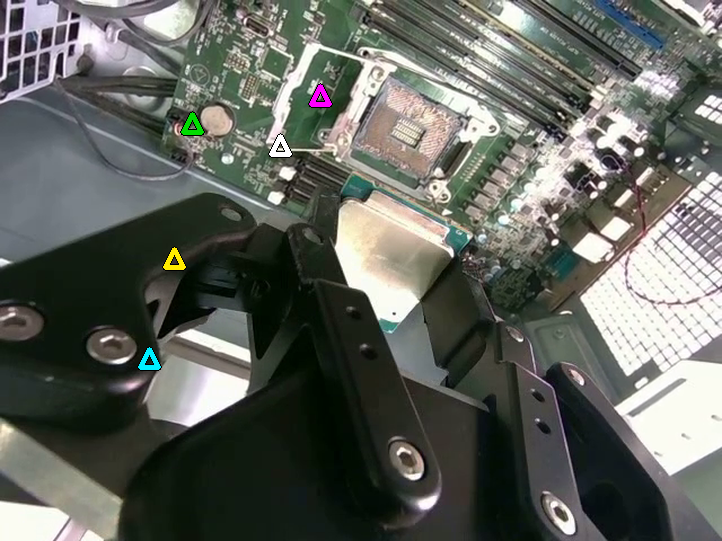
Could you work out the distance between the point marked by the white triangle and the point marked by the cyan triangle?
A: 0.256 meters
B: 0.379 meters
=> A
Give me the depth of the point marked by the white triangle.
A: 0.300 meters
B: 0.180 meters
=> A
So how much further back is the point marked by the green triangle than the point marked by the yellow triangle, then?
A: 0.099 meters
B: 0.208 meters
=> B
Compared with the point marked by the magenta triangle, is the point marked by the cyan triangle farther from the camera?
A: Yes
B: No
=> B
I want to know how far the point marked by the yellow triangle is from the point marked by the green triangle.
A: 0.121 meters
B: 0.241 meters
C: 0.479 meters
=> B
